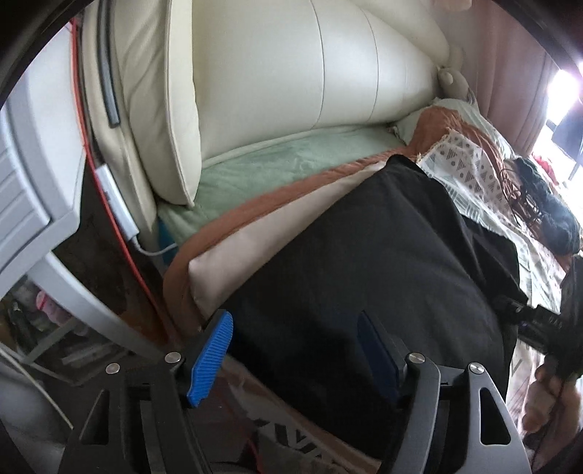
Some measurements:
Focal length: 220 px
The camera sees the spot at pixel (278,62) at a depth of 25.4 cm.
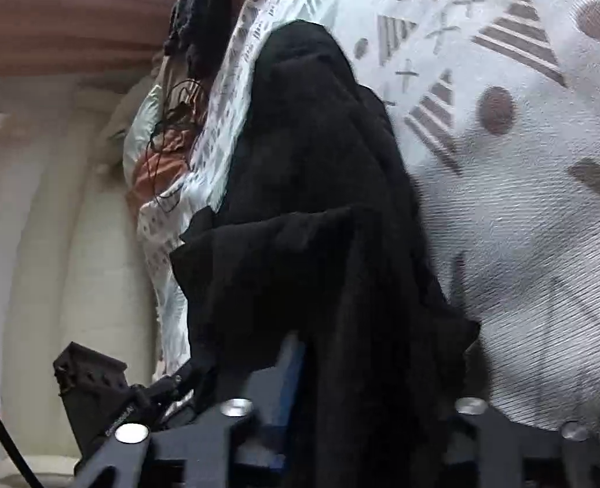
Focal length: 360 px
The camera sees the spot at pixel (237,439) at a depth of 7.3 cm.
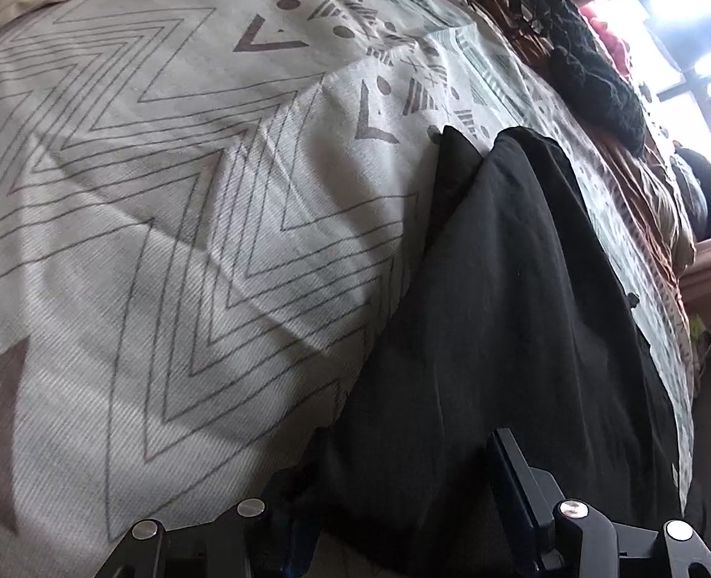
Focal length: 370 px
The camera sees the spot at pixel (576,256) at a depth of 22.2 cm.
